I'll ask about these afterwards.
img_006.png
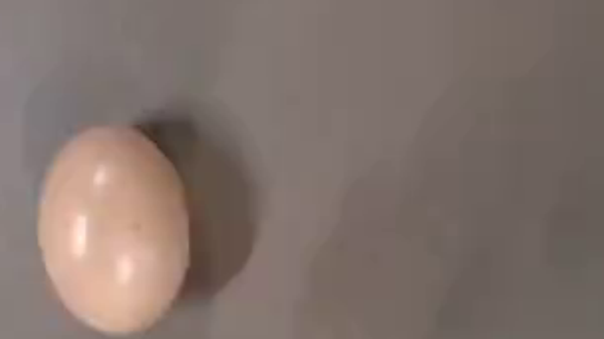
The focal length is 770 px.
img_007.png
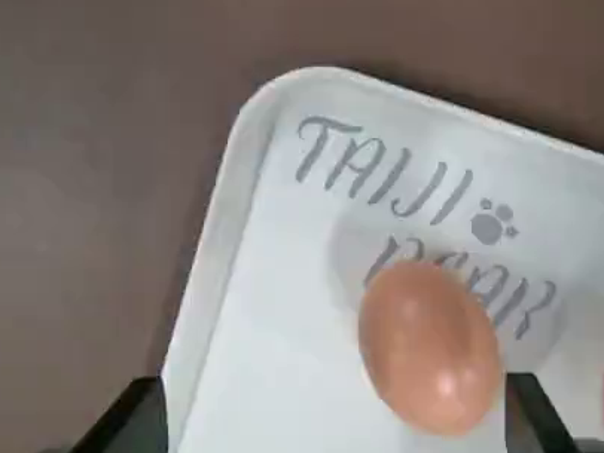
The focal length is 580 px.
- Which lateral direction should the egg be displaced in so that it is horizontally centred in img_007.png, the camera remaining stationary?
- Left
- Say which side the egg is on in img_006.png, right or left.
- Left
